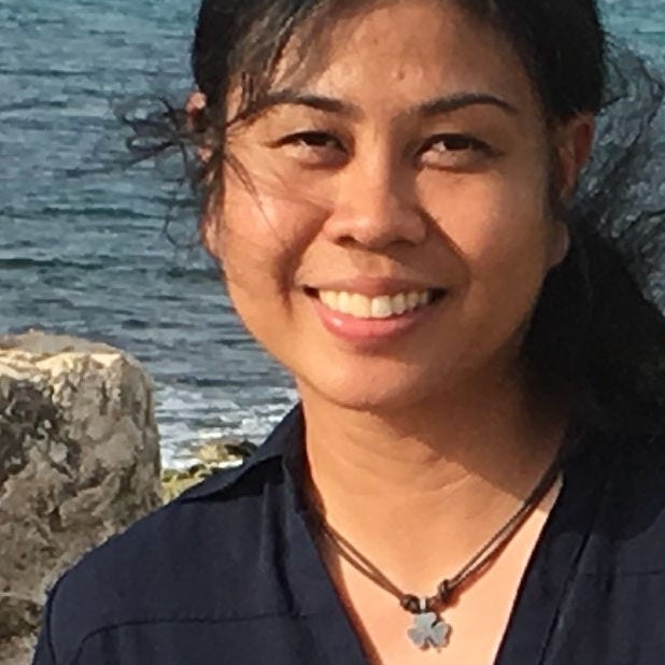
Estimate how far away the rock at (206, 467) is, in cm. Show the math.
Edges: (162, 493), (255, 444)
True span ≈ 37.1 cm
Span in the image = √((255 − 162)² + (493 − 444)²) = 105 px
Focal length ≈ 2490 px
Depth = focal length × true span / span in the image = 2490 × 37.1 / 105 = 879.8 cm
